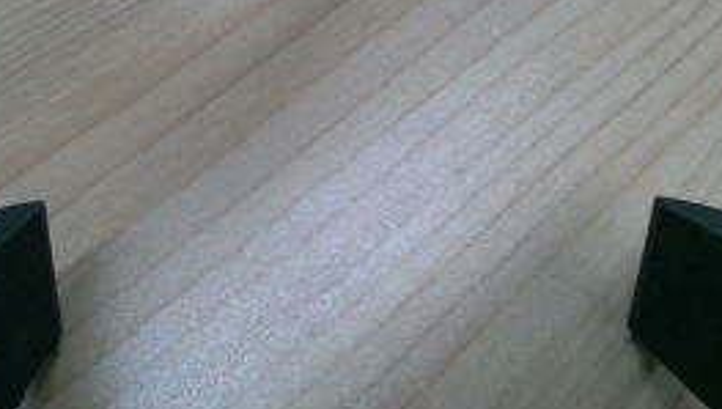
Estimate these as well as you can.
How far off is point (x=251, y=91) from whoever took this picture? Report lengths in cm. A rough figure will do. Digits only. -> 13
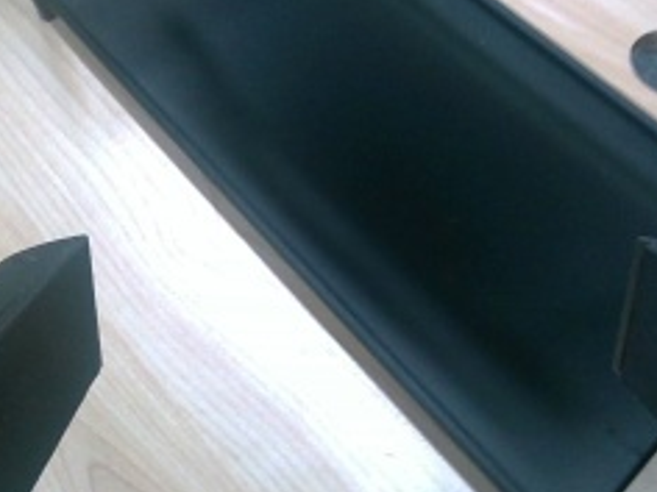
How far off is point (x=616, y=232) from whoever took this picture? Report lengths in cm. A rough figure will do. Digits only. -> 33
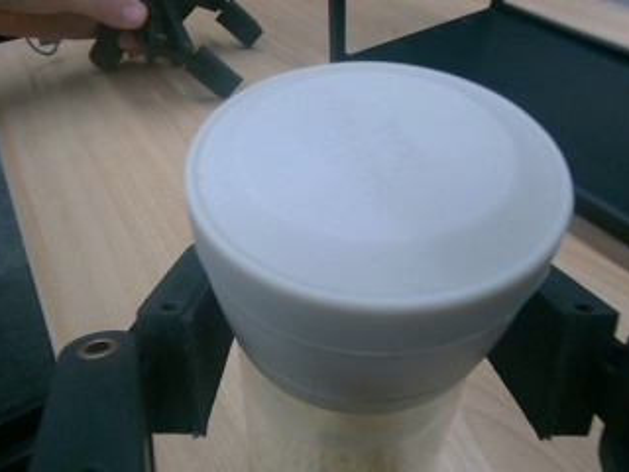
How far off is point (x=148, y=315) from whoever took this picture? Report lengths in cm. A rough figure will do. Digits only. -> 7
